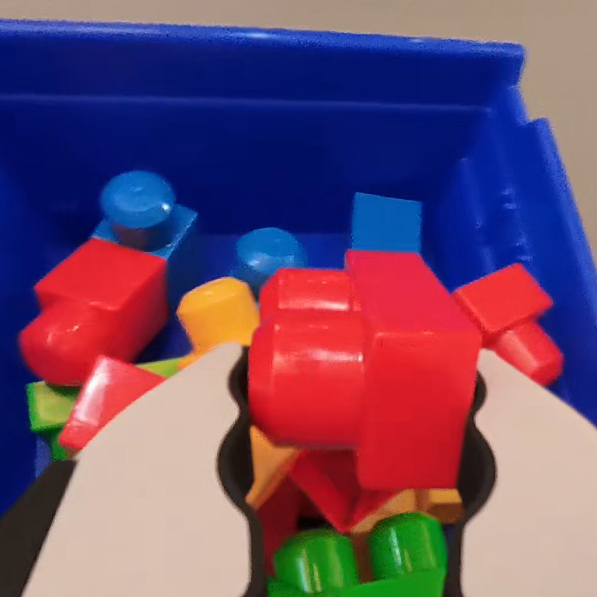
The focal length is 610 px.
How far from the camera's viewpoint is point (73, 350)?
0.220m

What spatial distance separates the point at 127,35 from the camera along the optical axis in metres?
0.229

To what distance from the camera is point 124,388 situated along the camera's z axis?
0.196 meters

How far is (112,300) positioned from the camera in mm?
233

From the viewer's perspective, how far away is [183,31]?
0.231 metres

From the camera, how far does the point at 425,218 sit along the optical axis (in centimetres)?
31.0
